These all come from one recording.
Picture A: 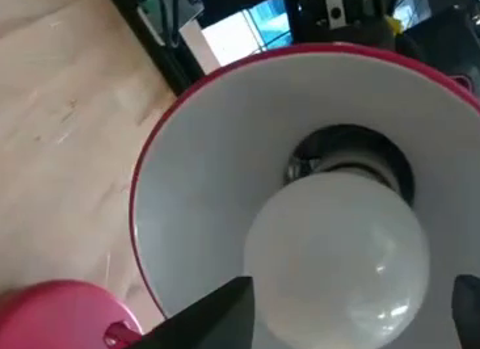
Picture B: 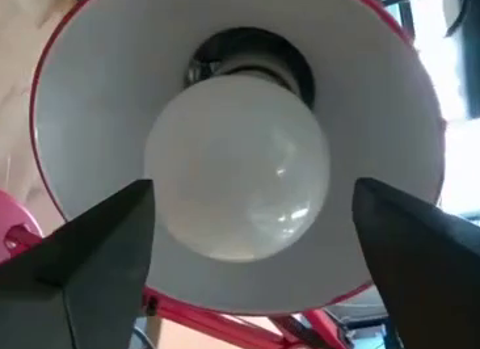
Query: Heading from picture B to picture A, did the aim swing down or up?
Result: up
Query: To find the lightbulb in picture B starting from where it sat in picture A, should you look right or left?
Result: left
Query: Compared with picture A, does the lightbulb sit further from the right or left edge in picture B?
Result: right
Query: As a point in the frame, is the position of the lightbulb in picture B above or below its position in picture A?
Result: above
